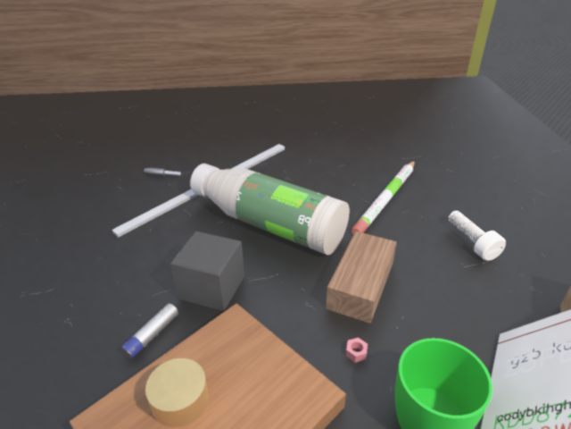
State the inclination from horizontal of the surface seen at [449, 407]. 0 degrees.
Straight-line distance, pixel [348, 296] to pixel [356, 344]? 33 millimeters.
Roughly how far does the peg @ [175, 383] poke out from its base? 16 millimeters.
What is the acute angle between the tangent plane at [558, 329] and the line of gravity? 36 degrees.
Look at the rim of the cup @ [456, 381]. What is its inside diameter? 44 millimeters.
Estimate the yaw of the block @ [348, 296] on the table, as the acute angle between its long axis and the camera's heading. 25 degrees.
